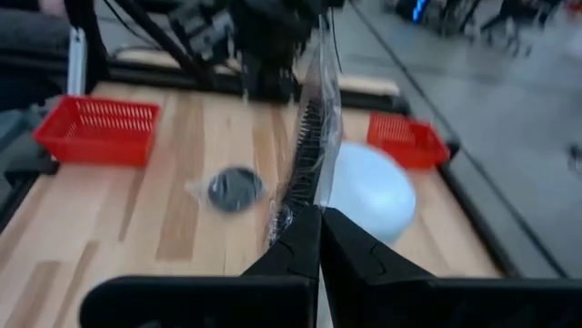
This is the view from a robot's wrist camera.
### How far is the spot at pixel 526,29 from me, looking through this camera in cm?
458 cm

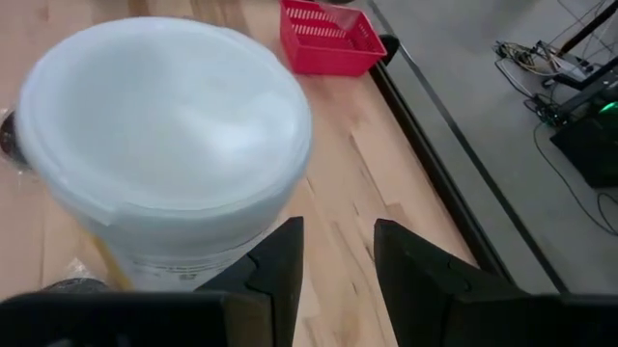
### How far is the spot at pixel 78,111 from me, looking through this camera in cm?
11 cm

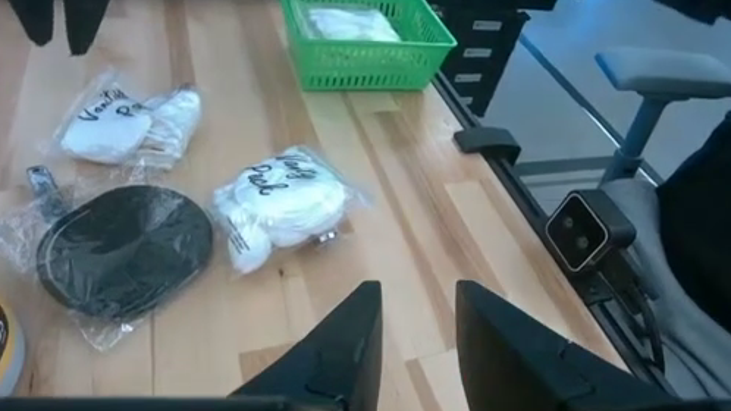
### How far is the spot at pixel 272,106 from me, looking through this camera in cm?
42 cm

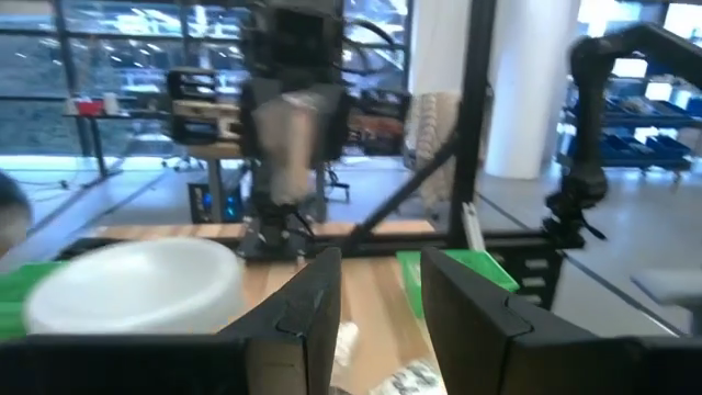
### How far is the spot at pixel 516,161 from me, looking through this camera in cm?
407 cm

